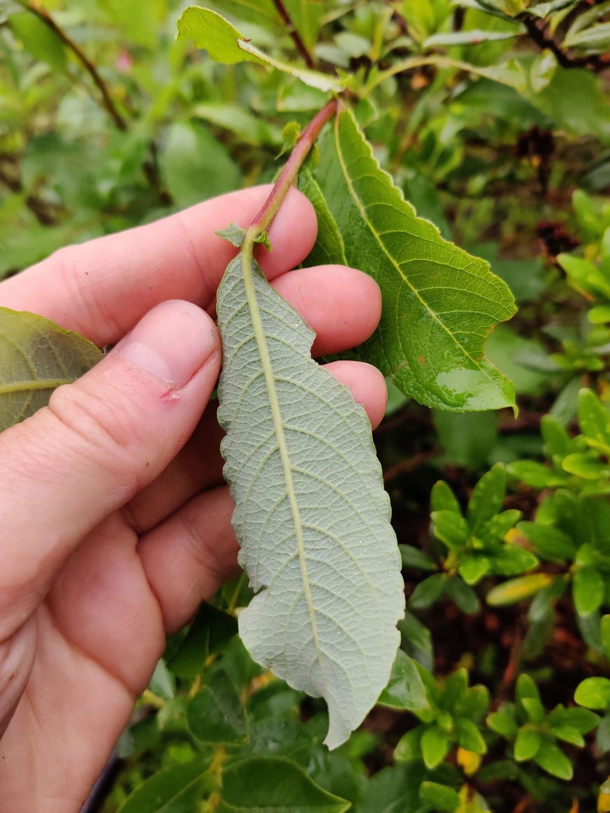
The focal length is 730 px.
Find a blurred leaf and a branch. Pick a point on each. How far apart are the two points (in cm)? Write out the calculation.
Blurred leaf: at (240, 46), depth ≈ 13.4 cm
Branch: at (288, 173), depth ≈ 14.9 cm
Difference across the image ≈ 2.0 cm
Depth difference = 14.9 - 13.4 = 1.5 cm
Total distance = √(difference across the image² + depth difference²) = √(2.0² + 1.5²) = 2.5 cm
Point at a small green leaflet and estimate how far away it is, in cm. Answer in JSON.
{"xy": [306, 506], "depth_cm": 13.4}
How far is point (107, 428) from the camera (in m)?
0.135
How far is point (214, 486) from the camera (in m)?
0.189
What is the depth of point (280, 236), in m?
0.150
